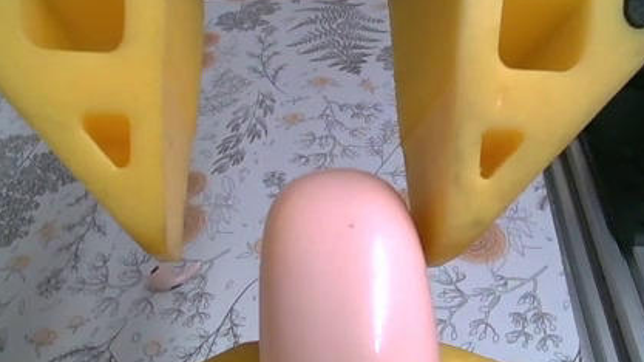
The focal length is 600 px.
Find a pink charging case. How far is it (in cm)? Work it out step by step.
Pixel: (349, 327)
Endpoints: (260, 347), (437, 347)
Size in the image = 437 - 260 = 177 px
Real size ≈ 1.9 cm
Depth = focal length · real size / size in the image = 600 · 1.9 / 177 = 6.4 cm
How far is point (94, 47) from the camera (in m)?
0.079
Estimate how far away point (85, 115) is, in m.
0.064
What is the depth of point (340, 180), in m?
0.074
